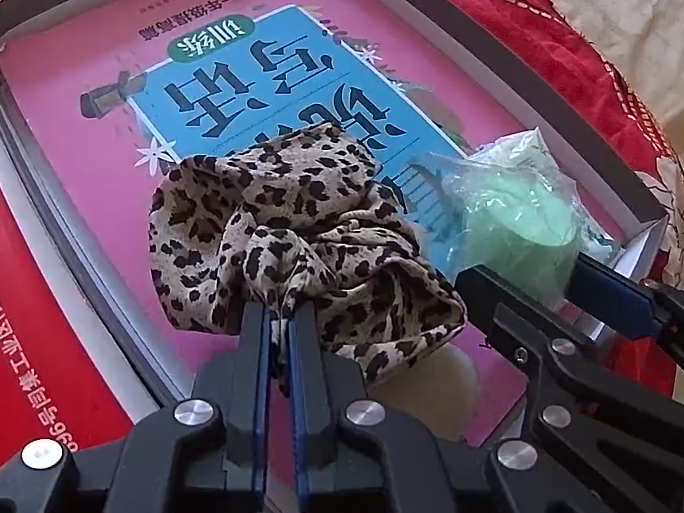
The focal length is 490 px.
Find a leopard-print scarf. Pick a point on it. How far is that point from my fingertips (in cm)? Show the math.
Where the fingertips would meet: at (281, 318), depth ~ 13.1 cm
Leopard-print scarf: at (288, 221), depth ~ 13.9 cm
Ahead = object depth - fingertip depth = 13.9 - 13.1 = 0.8 cm
Right of the fingertips ~ 0.2 cm
Down from the fingertips ~ -2.6 cm
Straight-line distance = sqrt(ahead**2 + right**2 + down**2) = sqrt(0.8**2 + 0.2**2 + (-2.6)**2) = 2.7 cm
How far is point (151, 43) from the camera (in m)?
0.238
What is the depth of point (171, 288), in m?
0.136
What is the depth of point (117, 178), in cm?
19.9
